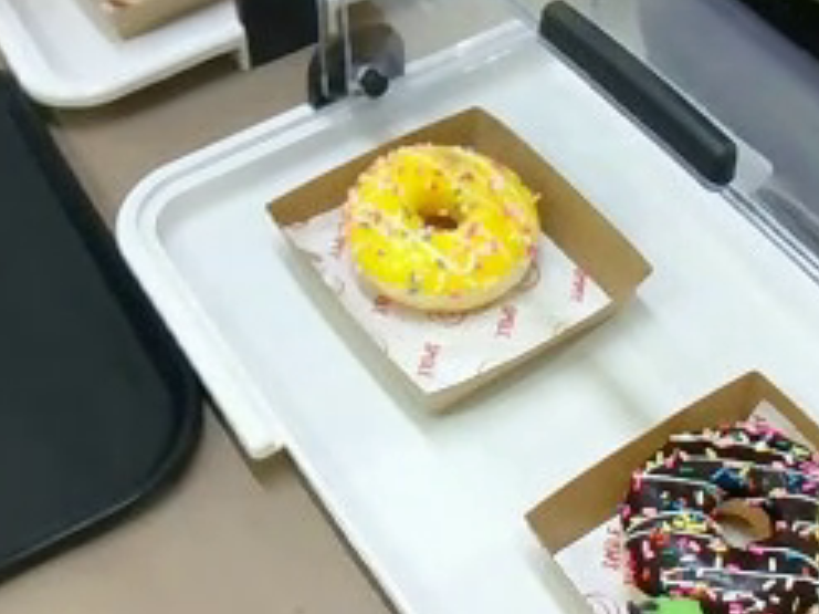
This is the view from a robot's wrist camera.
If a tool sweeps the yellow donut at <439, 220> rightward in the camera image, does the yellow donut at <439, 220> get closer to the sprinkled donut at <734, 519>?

yes

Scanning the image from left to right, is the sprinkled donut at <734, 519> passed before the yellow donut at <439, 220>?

no

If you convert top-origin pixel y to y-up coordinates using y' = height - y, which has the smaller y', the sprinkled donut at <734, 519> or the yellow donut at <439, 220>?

the sprinkled donut

